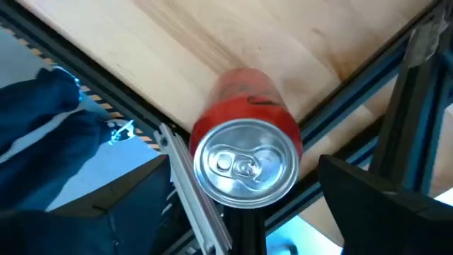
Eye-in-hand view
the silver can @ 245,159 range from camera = 12.1 cm.
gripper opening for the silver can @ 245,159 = 5.5 cm.
